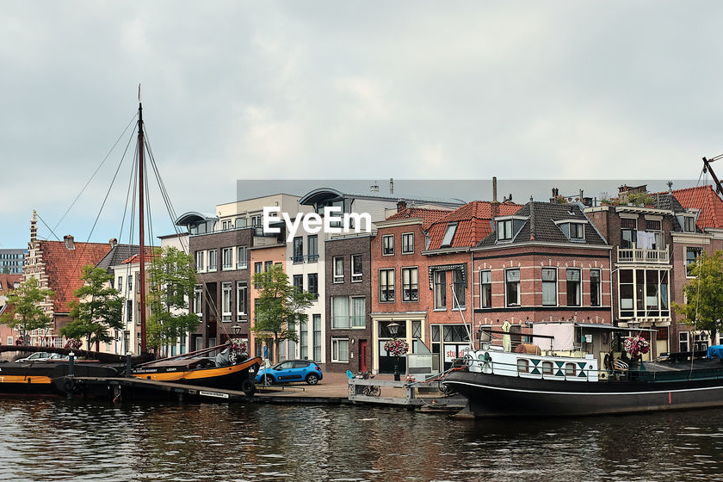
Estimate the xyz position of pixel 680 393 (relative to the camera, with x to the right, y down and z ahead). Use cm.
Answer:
(1491, 715, 4322)

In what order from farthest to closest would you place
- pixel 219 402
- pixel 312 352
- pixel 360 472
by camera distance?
pixel 312 352 > pixel 219 402 > pixel 360 472

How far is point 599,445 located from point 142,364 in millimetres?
32420

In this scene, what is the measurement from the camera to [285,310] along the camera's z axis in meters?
65.3

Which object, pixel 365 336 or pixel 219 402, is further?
pixel 365 336

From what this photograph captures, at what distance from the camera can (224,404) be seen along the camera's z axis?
161 ft

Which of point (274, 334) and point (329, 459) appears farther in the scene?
point (274, 334)

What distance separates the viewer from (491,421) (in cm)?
4023

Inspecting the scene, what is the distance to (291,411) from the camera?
44.5 metres

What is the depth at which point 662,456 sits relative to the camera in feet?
96.3

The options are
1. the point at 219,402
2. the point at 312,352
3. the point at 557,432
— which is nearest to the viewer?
the point at 557,432

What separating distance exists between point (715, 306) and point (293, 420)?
31859mm

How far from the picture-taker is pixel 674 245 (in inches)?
2515

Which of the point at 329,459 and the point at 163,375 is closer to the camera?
the point at 329,459

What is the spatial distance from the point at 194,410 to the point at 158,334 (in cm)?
2805

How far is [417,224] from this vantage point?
65195 millimetres

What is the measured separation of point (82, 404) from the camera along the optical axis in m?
51.9

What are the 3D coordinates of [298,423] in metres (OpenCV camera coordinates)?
(-2.64, 7.66, 39.43)

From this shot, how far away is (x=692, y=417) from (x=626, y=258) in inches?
855

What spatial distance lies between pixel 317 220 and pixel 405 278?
976cm

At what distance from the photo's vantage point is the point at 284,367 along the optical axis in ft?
196

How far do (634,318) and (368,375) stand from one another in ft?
71.3

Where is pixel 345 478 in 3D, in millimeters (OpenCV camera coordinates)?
(-433, 6604, 26105)
